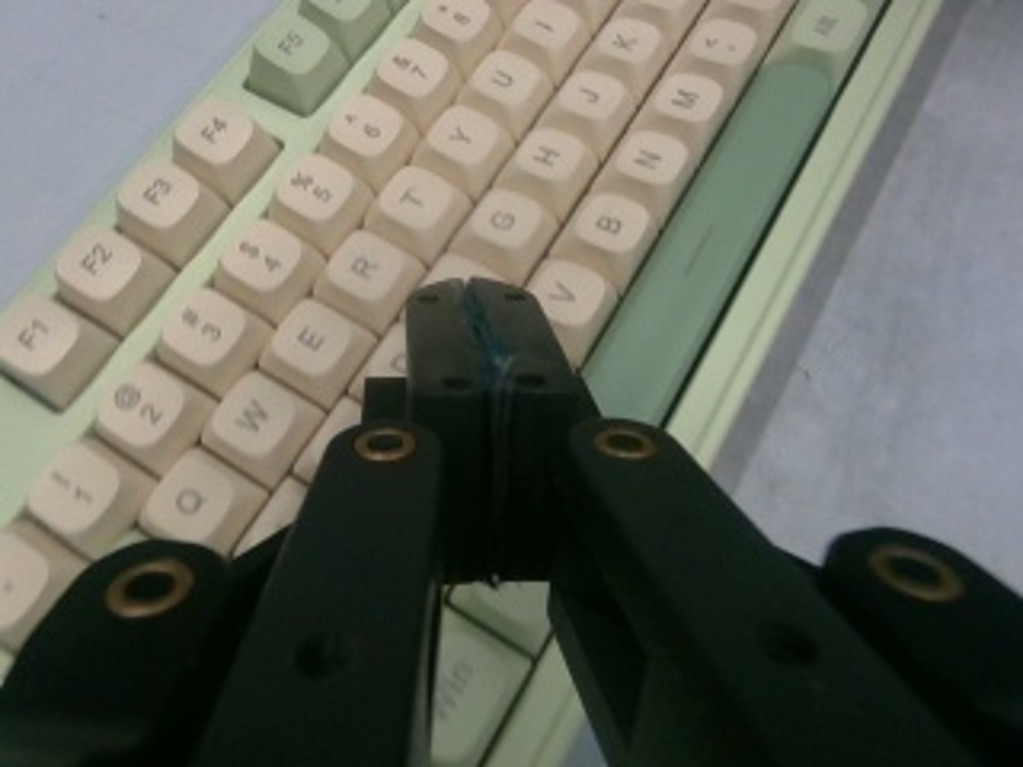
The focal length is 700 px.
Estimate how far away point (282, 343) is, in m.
0.135
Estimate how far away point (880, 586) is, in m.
0.060
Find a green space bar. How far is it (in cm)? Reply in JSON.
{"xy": [714, 241], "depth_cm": 13.9}
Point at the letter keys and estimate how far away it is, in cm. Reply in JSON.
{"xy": [369, 270], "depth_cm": 14.1}
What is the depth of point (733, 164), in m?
0.146
